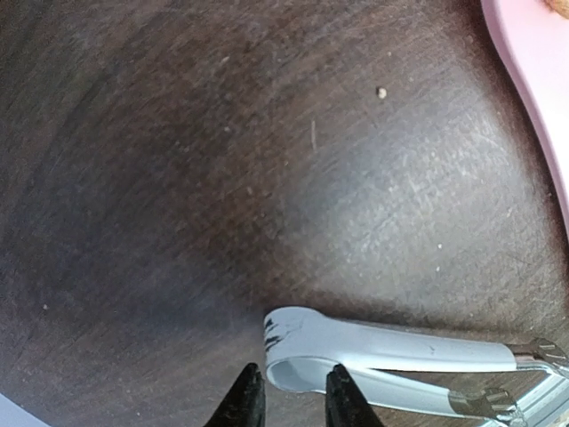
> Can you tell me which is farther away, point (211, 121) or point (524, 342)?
Point (524, 342)
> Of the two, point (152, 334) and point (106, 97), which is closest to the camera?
Point (106, 97)
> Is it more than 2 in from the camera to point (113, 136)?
Yes
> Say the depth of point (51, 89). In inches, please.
2.4 in
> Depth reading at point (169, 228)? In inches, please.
3.4 in
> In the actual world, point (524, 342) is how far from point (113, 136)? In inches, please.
10.1 in
